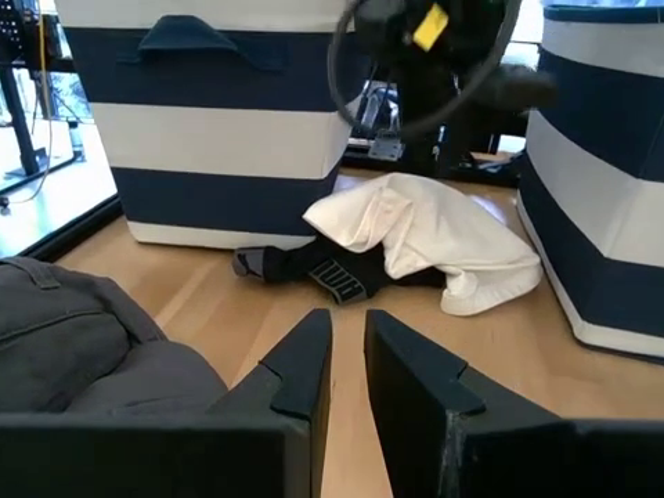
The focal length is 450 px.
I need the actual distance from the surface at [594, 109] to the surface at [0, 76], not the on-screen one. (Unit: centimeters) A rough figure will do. Around 306 centimeters, point to point.
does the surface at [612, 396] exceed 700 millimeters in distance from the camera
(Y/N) N
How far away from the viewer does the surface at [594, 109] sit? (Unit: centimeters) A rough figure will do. That's 39 centimeters.
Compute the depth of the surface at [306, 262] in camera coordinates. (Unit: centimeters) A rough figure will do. 45 centimeters from the camera.
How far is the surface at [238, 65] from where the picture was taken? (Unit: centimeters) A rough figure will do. I'd say 35 centimeters.
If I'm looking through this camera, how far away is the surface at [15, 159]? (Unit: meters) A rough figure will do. Roughly 2.95 meters from the viewpoint.
